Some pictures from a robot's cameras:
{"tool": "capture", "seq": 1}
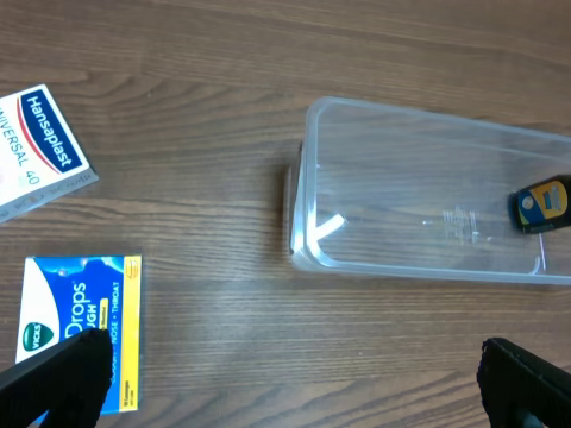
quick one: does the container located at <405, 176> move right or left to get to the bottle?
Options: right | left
right

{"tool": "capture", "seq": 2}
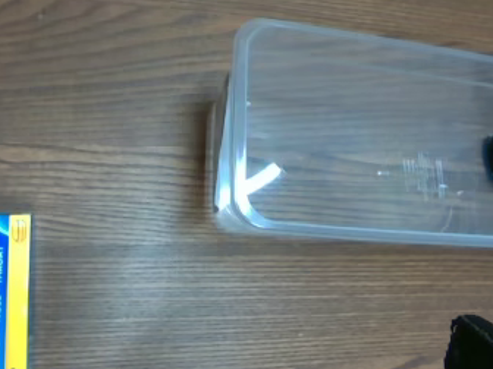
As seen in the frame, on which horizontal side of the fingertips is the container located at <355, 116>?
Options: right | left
right

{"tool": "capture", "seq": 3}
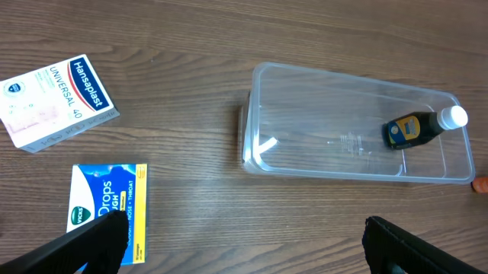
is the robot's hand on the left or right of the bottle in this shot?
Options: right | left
left

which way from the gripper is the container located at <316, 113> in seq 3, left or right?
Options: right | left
right

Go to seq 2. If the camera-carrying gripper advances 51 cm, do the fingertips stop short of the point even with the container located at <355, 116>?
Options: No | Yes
No

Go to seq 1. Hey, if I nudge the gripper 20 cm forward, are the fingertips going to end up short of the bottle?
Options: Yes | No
Yes

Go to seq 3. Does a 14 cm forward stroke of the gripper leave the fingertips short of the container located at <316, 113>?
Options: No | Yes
Yes

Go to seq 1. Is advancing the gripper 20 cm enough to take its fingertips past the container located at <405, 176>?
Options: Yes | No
No

